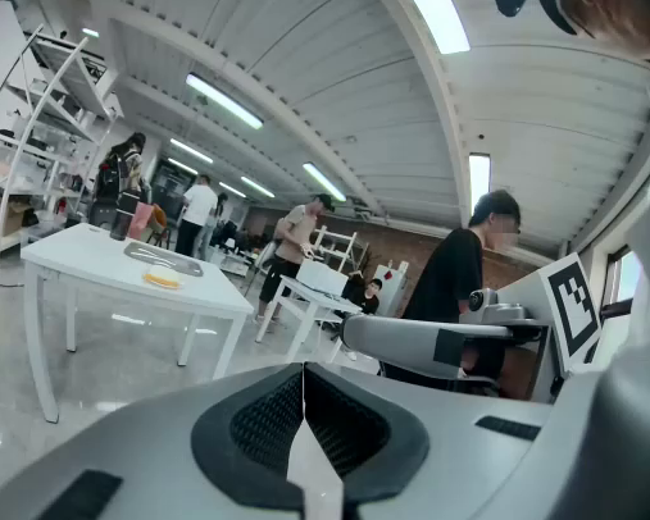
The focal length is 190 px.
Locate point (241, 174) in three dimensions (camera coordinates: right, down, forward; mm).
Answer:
(-2495, -2637, 5318)

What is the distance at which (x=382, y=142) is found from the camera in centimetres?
254.1

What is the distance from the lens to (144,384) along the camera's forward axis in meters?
0.720

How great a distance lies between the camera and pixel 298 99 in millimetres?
2178

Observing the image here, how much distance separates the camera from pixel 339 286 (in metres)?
2.065

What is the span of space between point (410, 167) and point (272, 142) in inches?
106.68

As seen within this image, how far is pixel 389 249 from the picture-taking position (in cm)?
423.0

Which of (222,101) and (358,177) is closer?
(222,101)

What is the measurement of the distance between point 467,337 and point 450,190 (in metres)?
3.579

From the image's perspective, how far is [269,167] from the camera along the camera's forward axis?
440.9 centimetres

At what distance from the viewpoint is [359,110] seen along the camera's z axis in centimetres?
211.8

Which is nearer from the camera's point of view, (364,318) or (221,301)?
(364,318)

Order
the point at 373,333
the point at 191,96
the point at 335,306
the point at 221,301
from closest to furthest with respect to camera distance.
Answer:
the point at 373,333 < the point at 221,301 < the point at 335,306 < the point at 191,96

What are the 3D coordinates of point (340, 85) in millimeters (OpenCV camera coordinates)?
(226, -2014, 1809)

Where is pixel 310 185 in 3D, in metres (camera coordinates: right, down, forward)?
(-0.359, -2.043, 5.073)

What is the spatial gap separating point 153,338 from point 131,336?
17.3 centimetres

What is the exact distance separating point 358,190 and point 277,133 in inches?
75.06

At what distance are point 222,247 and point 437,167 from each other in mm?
4411

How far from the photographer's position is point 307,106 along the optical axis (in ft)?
7.490

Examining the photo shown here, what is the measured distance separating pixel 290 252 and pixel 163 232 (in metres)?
2.082

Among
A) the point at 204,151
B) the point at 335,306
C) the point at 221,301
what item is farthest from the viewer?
the point at 204,151

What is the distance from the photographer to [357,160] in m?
3.169

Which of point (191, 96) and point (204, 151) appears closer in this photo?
point (191, 96)
